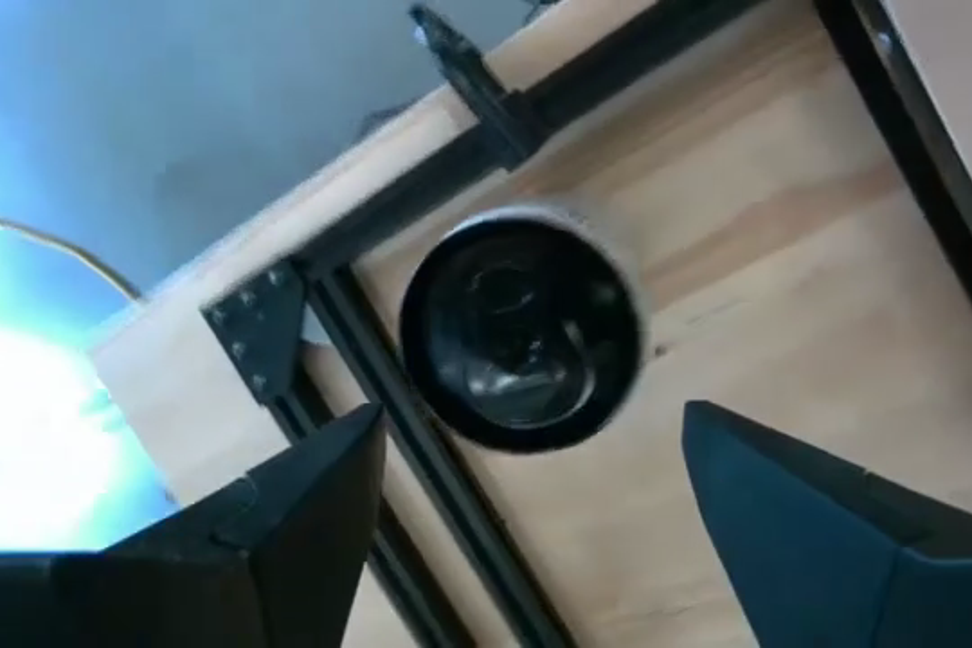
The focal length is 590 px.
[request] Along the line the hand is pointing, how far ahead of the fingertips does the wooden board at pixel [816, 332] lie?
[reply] 14.3 centimetres or so.
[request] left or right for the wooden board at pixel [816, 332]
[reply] My answer: right.
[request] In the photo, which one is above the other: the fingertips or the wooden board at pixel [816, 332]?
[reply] In the photo, the wooden board at pixel [816, 332] is above the fingertips.
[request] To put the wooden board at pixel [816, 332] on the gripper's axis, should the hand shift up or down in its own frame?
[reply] Move the gripper down.
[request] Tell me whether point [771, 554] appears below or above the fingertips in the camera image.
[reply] In the camera image, point [771, 554] is below the fingertips.
